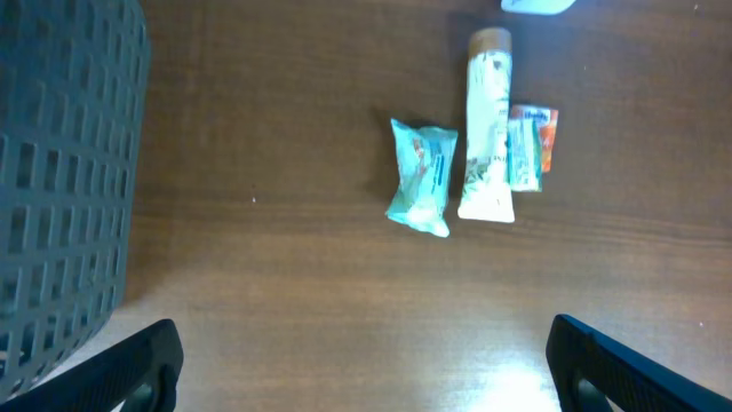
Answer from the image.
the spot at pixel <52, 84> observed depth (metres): 0.223
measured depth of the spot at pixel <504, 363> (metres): 0.443
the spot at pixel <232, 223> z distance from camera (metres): 0.405
